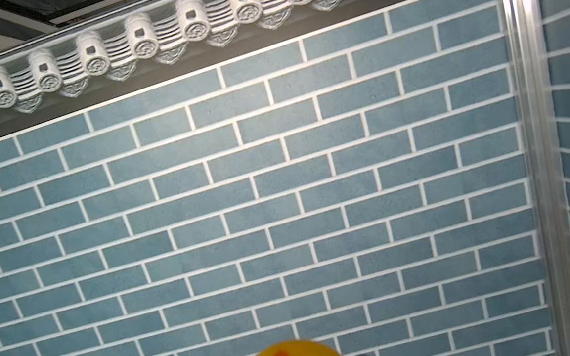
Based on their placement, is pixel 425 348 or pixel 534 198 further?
pixel 425 348

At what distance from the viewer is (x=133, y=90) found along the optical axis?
20.28 inches

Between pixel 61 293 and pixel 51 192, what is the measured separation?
169 millimetres

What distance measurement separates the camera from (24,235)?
0.573m

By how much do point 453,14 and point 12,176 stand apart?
719 mm

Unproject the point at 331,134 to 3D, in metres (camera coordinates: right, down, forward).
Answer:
(0.073, -0.061, 0.511)

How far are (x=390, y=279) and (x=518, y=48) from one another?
1.218 feet

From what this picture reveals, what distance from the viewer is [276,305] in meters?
0.568

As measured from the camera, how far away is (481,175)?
513mm

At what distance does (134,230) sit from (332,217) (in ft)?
1.069

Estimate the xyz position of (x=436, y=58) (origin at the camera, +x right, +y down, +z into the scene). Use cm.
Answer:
(22.3, -16.2, 48.4)

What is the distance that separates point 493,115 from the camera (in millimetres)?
496

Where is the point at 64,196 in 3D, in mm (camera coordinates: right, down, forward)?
(-357, 29, 554)

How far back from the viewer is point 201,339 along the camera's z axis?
587 millimetres

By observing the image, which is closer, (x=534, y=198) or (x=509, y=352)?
(x=534, y=198)

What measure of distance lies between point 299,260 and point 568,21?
470 millimetres

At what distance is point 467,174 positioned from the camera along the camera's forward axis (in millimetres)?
514

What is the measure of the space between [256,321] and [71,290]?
1.063 feet

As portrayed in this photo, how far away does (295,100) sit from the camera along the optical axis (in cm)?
50.4

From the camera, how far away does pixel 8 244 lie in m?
0.578
